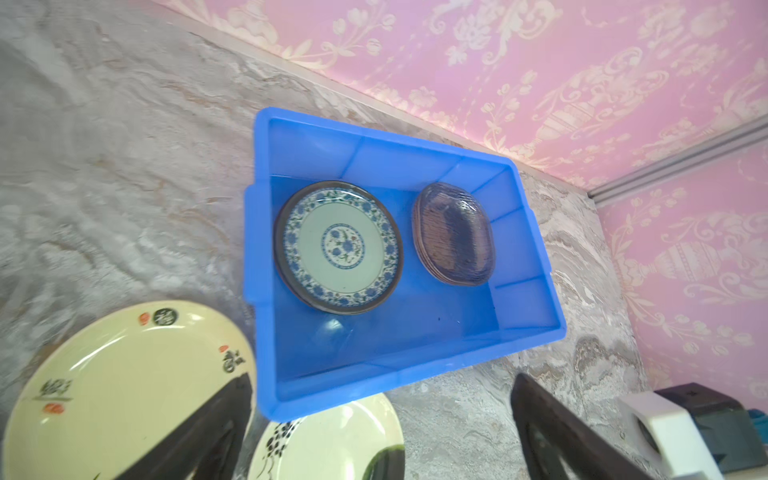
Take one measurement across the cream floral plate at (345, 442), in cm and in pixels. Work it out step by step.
Physical size ≈ 14.2 cm
Edge pixels: (261, 437), (402, 437)
Apparent size = 402 − 261 = 141 px
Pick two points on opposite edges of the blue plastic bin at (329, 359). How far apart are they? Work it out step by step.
Physical size ≈ 24.3 cm
Edge pixels: (340, 123), (417, 380)
Apparent size = √((417 − 340)² + (380 − 123)²) = 268 px
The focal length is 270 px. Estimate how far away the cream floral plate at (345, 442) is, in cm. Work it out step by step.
Distance = focal length × physical size ÷ apparent size = 270 × 14.2 ÷ 141 = 27.2 cm
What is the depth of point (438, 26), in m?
0.376
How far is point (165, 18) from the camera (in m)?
0.340
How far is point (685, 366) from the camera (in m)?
0.563
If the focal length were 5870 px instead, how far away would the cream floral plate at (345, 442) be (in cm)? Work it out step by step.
Distance = focal length × physical size ÷ apparent size = 5870 × 14.2 ÷ 141 = 591.2 cm
